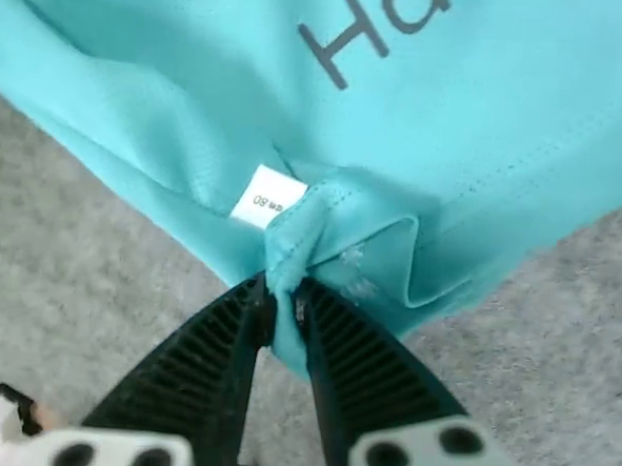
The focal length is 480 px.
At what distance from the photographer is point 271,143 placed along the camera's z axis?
14.5 cm

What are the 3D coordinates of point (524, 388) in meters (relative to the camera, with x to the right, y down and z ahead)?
(0.091, 0.066, 0.206)

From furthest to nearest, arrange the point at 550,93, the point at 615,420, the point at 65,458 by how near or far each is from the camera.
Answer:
the point at 615,420, the point at 550,93, the point at 65,458

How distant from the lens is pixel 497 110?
13.5 cm

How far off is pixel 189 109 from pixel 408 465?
0.111 meters

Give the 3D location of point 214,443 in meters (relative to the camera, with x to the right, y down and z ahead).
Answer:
(-0.016, 0.035, 0.081)

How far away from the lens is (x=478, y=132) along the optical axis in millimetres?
138

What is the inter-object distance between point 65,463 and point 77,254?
13.9cm

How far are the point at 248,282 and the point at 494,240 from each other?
77mm

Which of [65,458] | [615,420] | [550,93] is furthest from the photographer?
[615,420]

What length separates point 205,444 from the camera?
79mm

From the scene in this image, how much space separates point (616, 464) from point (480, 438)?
0.675 ft

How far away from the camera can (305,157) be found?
0.147 metres

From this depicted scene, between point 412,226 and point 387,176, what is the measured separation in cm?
1.7

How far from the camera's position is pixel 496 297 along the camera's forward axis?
18.1cm

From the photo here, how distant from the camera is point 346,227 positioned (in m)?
0.142

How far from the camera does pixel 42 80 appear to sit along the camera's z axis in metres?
0.141

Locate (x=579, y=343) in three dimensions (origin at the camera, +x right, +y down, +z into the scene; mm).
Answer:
(106, 43, 189)

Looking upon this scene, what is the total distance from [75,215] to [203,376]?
4.74 inches

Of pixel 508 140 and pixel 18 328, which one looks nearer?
pixel 508 140

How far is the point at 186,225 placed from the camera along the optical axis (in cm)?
15.1

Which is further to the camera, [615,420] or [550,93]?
[615,420]

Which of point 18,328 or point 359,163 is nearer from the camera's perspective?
point 359,163
